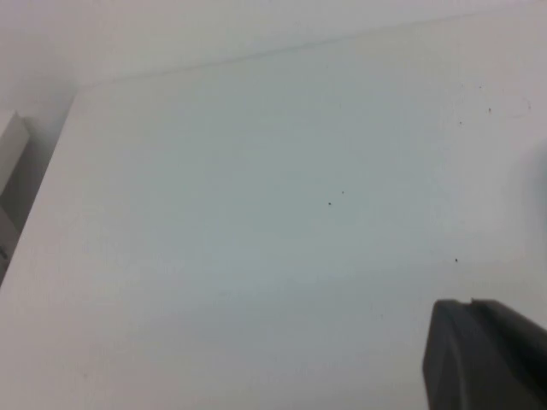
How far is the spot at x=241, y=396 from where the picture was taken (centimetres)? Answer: Depth: 26.6cm.
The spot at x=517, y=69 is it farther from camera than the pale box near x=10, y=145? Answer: no
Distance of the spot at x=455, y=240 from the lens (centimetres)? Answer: It's about 31.9cm away.
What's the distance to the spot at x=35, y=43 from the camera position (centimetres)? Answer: Roughly 54.7cm.
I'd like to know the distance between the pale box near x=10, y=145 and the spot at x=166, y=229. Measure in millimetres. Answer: ~280mm
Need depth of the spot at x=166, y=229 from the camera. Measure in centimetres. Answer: 38.0cm.
